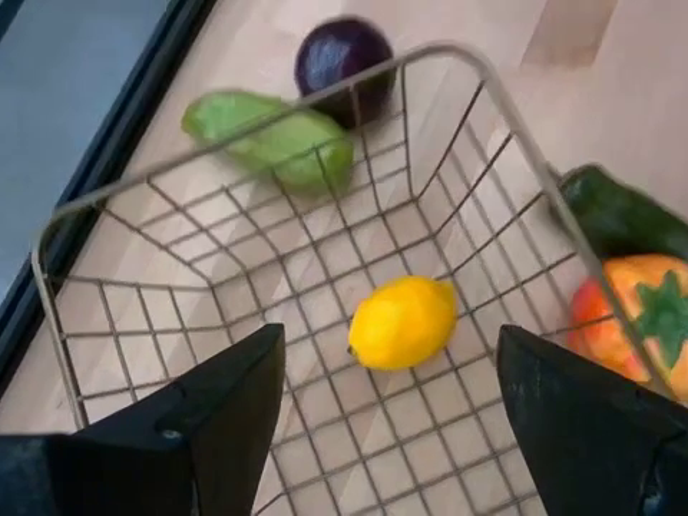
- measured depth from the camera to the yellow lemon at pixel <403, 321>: 26.4 cm
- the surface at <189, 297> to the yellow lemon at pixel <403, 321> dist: 16.5 cm
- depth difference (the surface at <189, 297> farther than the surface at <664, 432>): 28.0 cm
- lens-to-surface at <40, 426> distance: 32.9 cm
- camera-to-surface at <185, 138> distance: 37.2 cm
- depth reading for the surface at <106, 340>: 33.9 cm
